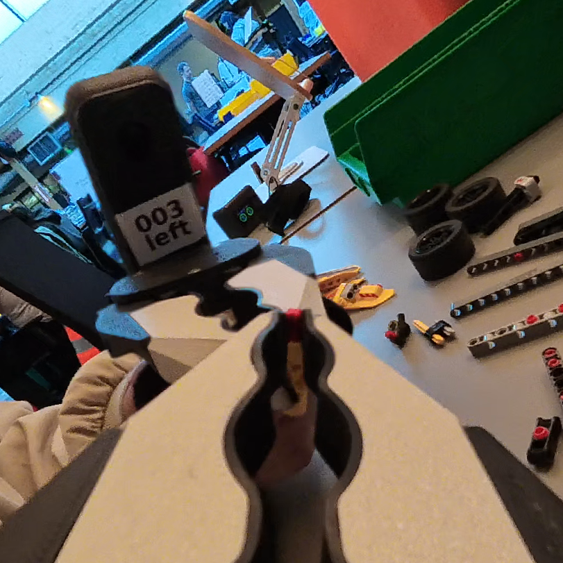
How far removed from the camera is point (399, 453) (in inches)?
3.38

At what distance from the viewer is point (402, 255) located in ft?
1.586

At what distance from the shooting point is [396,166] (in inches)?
20.47

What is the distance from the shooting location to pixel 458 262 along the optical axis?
39.6 centimetres

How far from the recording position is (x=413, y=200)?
1.592 ft

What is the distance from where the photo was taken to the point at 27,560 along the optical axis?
0.225ft

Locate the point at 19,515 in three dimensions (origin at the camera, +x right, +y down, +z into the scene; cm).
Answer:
(-3.7, 3.4, 7.6)

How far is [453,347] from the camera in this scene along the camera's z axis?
322 mm

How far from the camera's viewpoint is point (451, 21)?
0.673m

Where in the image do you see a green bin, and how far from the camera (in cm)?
[513,94], 50.9 cm

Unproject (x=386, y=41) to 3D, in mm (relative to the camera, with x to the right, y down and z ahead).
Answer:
(153, -328, 861)
